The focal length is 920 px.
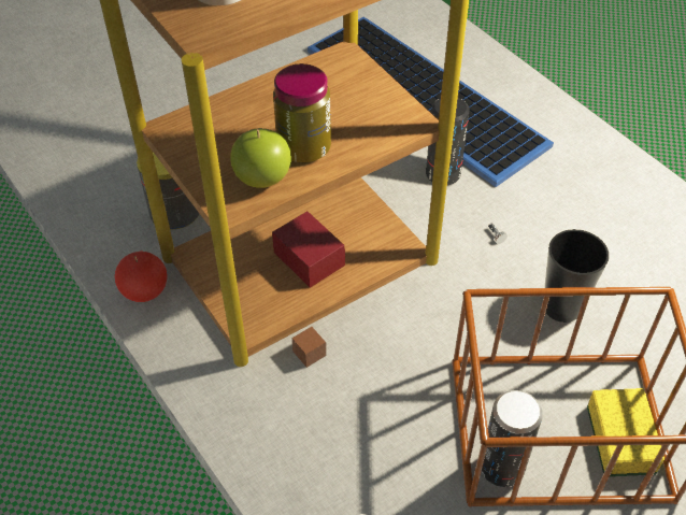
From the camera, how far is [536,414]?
973 millimetres

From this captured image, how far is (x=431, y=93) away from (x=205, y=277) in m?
0.50

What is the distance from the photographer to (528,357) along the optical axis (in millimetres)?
1163

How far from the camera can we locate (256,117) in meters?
1.11

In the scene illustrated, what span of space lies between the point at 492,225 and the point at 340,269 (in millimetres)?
233

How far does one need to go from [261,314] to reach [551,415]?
38.9 centimetres

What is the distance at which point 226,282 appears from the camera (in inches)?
40.88

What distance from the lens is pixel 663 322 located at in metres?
1.22

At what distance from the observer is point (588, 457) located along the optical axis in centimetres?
108.8

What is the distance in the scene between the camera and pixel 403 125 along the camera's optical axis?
1097mm

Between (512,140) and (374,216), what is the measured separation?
0.27 m

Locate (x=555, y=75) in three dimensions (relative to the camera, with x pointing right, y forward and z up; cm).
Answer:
(61.5, 267.0, 52.6)

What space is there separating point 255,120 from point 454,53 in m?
0.26

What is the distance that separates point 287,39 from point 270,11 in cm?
76.7

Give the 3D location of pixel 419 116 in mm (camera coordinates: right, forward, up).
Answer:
(92, 1107, 169)

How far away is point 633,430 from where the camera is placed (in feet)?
3.50

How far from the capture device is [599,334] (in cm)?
120.2

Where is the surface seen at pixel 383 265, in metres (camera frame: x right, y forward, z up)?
(0.055, 1.258, -0.010)
